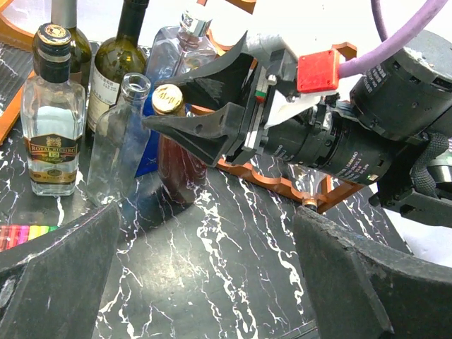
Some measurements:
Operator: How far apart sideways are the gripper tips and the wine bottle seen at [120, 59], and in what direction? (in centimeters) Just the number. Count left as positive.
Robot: 11.8
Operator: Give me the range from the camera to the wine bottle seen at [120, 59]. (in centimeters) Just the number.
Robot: 41.0
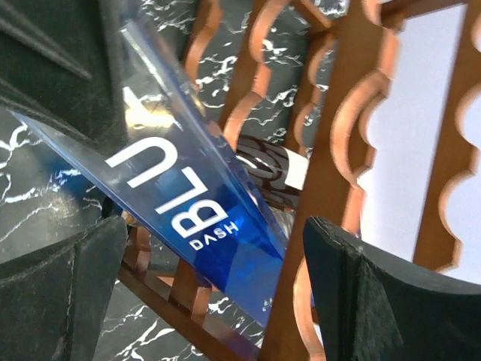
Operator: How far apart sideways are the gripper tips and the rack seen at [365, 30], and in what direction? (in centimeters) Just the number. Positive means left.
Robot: -9.3
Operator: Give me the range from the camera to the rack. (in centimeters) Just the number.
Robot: 20.2
